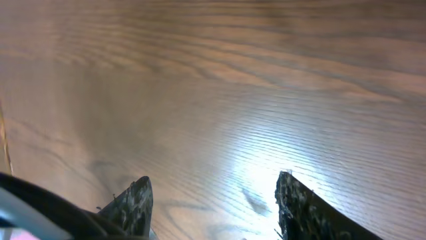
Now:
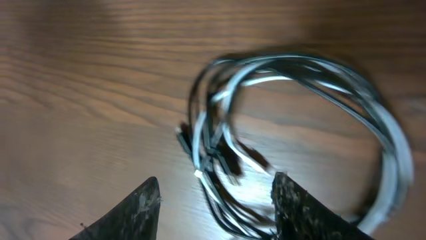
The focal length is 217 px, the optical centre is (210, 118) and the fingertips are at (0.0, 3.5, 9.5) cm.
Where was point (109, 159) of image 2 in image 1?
[215, 120]
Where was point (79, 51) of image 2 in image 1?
[196, 14]
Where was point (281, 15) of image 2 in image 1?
out of view
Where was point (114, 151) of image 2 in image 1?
[222, 112]
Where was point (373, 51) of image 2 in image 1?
out of view
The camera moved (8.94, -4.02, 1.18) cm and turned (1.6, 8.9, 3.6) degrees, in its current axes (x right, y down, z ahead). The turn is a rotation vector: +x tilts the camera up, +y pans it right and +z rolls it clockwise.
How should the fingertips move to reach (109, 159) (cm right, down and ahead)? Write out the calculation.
Match in image 1: (215, 120)
Lens distortion: small
Without the rotation = (215, 120) rotated by (-1.6, -8.9, -3.6) degrees = (181, 127)
Shift in x = 181 - 109 = 72 px
Pixels from centre = 181 - 210 = -29 px
Depth = (focal length · move right - pixels from centre · move ahead) / shift = (217 · 8.94 - (-29) · 1.18) / 72 = (1939.98 - (-34.22)) / 72 = 1974.2 / 72 = 27.4 cm
Right of the camera ≈ -12.9 cm
Down from the camera ≈ 5.1 cm
From the fingertips = (right, down, depth) - fingertips = (-12.9, 5.1, 27.4) - (0.0, 3.5, 9.5) = (-12.9, 1.6, 17.9) cm
Is that point where the fingertips would close? no
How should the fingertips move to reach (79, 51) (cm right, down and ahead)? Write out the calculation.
Match in image 1: (196, 14)
Lens distortion: small
Without the rotation = (196, 14) rotated by (-1.6, -8.9, -3.6) degrees = (155, 21)
Shift in x = 155 - 79 = 76 px
Pixels from centre = 155 - 210 = -55 px
Depth = (focal length · move right - pixels from centre · move ahead) / shift = (217 · 8.94 - (-55) · 1.18) / 76 = (1939.98 - (-64.9)) / 76 = 2004.88 / 76 = 26.4 cm
Right of the camera ≈ -16.2 cm
Down from the camera ≈ -8.3 cm
From the fingertips = (right, down, depth) - fingertips = (-16.2, -8.3, 26.4) - (0.0, 3.5, 9.5) = (-16.2, -11.8, 16.9) cm
Is that point where the fingertips would close? no
